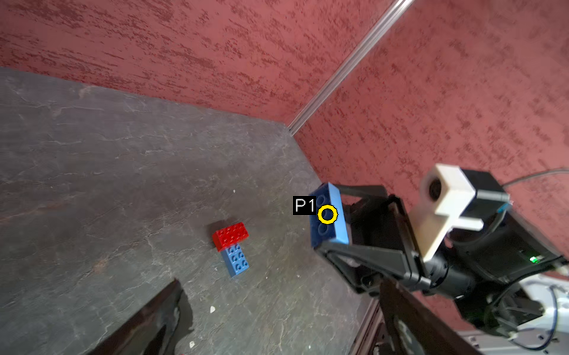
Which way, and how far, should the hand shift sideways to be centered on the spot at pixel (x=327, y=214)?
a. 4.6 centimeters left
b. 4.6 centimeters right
b
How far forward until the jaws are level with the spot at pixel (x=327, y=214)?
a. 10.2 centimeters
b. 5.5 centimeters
a
